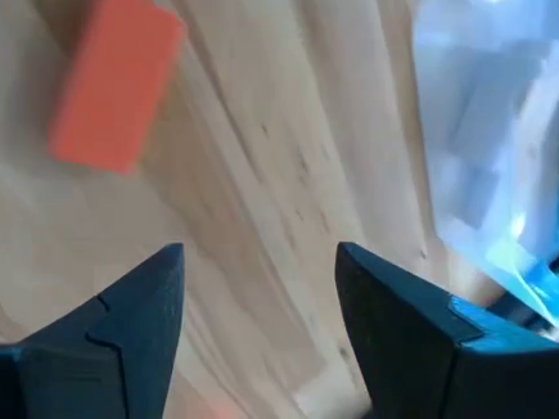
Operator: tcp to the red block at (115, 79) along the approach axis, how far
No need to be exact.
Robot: about 5 centimetres
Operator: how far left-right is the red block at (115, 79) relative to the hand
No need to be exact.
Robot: left 5 centimetres
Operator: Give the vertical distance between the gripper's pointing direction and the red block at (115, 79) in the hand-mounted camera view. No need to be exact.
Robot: up 4 centimetres
